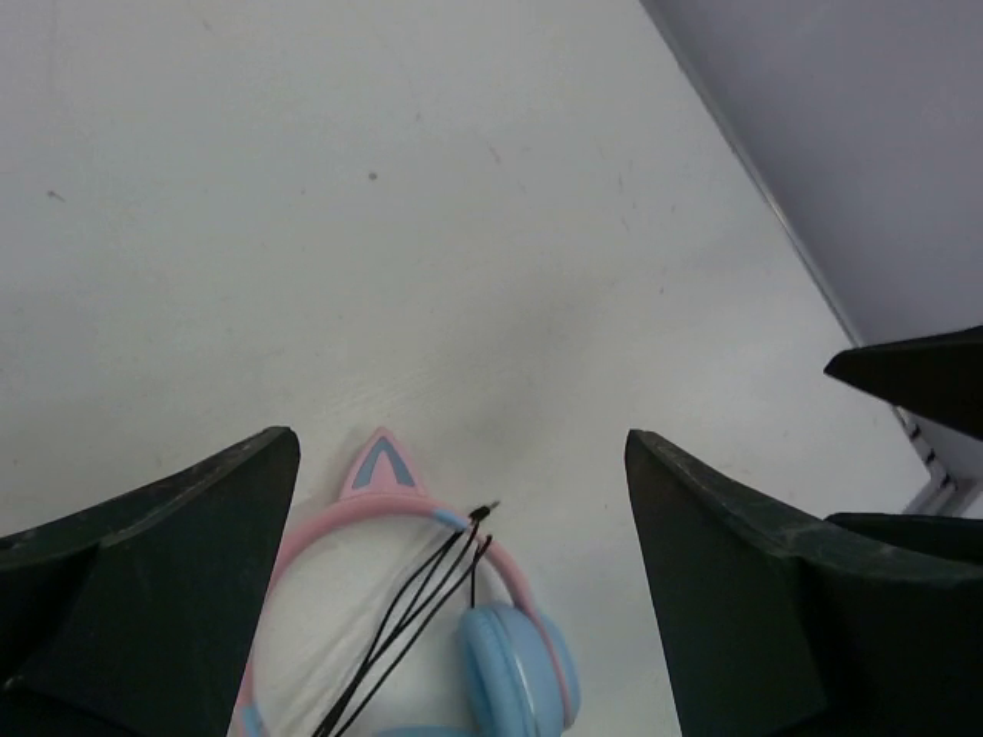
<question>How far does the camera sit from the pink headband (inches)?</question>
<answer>roughly 15.6 in</answer>
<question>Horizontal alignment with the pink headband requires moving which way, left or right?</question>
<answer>left</answer>
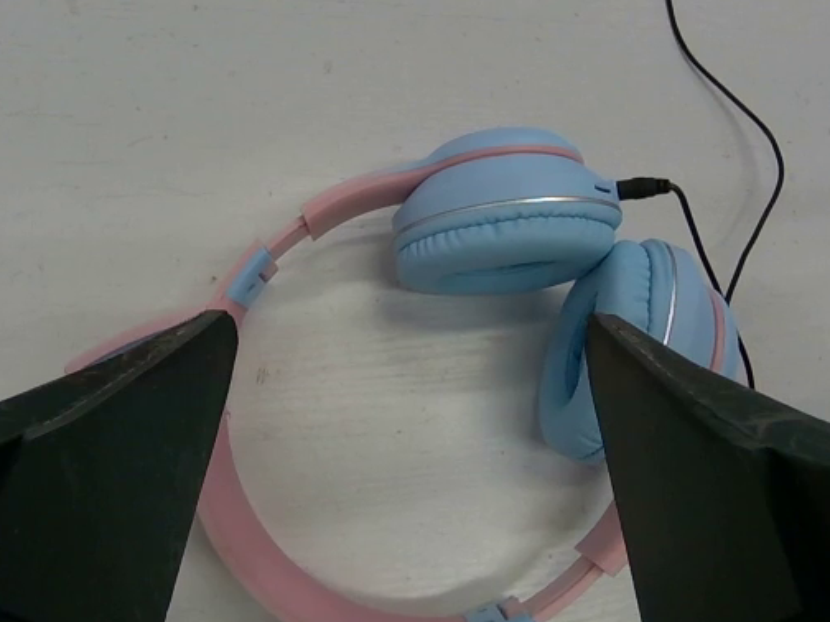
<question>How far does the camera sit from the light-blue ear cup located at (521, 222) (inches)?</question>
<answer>roughly 8.8 in</answer>
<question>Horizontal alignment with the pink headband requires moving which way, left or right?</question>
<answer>left</answer>
